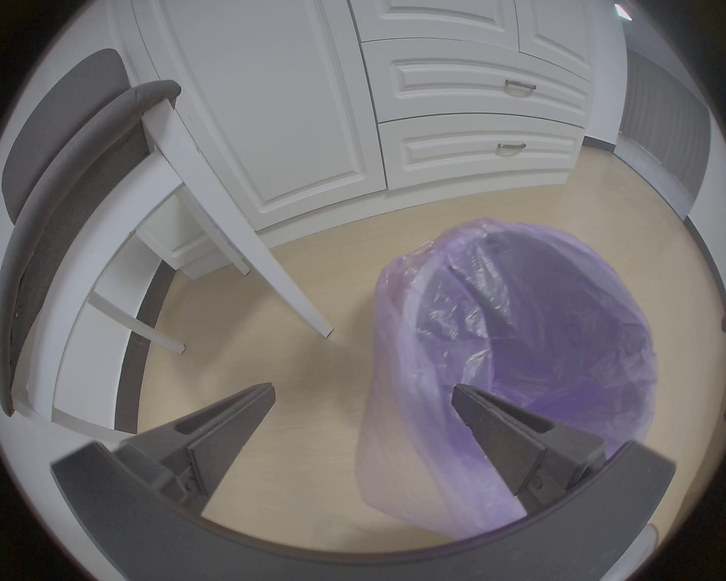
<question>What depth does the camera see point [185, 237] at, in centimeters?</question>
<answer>Maybe 47.3 cm.</answer>
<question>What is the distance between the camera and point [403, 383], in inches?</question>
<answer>It's roughly 4.3 in from the lens.</answer>
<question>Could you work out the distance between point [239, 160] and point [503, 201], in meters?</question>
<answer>I get 0.763 m.</answer>
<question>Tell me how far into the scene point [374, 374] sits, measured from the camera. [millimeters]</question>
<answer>Looks like 335 mm.</answer>
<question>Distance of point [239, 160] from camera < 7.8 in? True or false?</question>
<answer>false</answer>
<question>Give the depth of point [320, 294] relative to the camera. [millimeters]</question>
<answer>The camera is 464 mm from point [320, 294].</answer>
